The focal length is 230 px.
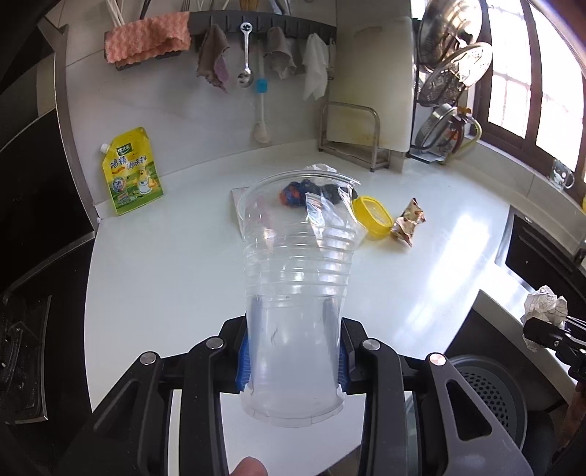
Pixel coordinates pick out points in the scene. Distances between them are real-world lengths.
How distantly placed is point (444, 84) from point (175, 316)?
70.1 cm

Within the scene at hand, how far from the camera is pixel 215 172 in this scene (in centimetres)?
52.7

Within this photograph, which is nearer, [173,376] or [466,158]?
[173,376]

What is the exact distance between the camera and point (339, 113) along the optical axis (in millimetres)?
550

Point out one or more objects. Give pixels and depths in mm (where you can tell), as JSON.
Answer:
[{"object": "stove", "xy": [22, 348]}, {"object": "white counter", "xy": [165, 278], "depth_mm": 261}, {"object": "clear ribbed plastic cup", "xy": [297, 278]}]

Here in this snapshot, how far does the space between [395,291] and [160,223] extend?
15.74 inches

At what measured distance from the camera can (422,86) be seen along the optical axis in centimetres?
37.5

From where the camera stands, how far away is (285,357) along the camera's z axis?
0.255 feet

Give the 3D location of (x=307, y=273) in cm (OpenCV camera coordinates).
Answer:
(0.5, 1.1, 8.7)

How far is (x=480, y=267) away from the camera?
10.52 inches

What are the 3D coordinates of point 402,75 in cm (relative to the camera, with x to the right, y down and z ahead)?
(25.7, -39.8, 36.7)

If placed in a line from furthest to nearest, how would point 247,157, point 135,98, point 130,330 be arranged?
point 247,157 > point 135,98 > point 130,330

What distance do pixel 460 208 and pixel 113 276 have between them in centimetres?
69.3

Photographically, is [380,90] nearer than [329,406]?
No

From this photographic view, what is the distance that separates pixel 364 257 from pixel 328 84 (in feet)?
1.863

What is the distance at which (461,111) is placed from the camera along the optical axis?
0.497 m

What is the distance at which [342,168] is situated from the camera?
0.553m

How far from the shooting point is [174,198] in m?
0.444
